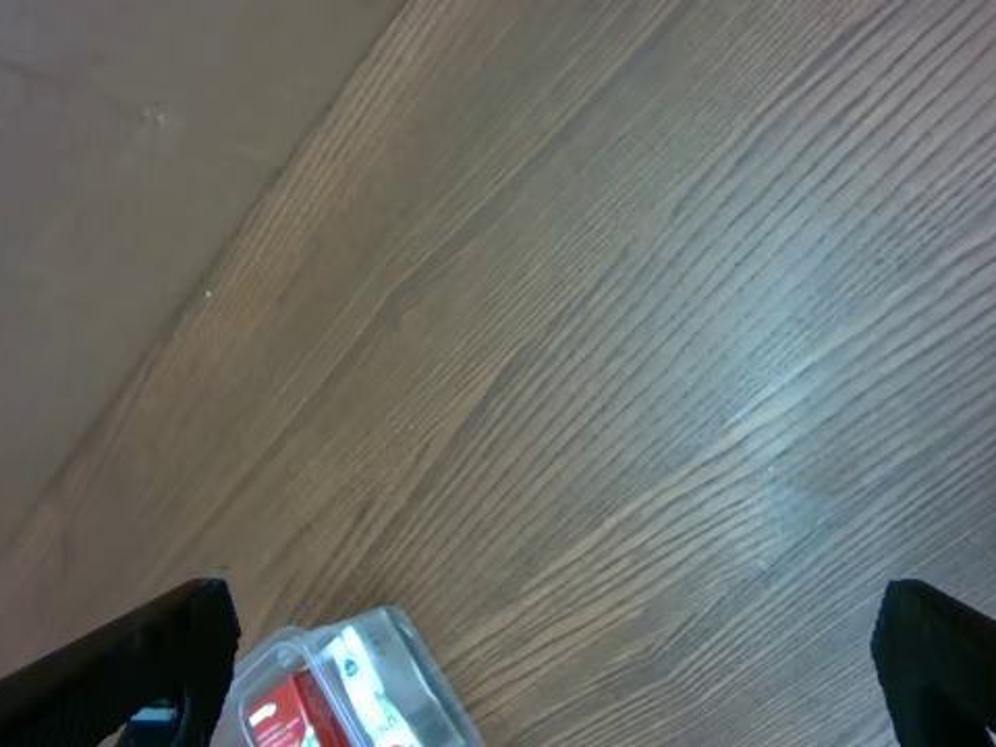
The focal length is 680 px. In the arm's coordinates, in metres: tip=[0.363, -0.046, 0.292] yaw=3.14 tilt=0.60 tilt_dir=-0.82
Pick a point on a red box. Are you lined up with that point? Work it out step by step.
Red box: at (291, 716)
Where the gripper would land if it went straight down: (782, 435)
Gap right in the picture ≈ -0.293 m
Gap up in the picture ≈ -0.191 m
Picture right, in the arm's axes = (cos(yaw), sin(yaw)) = (cos(3.14), sin(3.14)) = (-1.000, 0.002)
Picture up, in the arm's axes = (-sin(yaw), cos(yaw)) = (-0.002, -1.000)
Move = gap right · picture right + gap up · picture up = -0.293 · (-1.000, 0.002) + (-0.191) · (-0.002, -1.000) = (0.293, 0.190) m
New position = tip + move = (0.363, -0.046) + (0.293, 0.190) = (0.656, 0.144) m
Distance to move = √(0.293² + 0.190²) = 0.349 m
Lined up (within 0.02 m)? 0.349 ≥ 0.02, so no
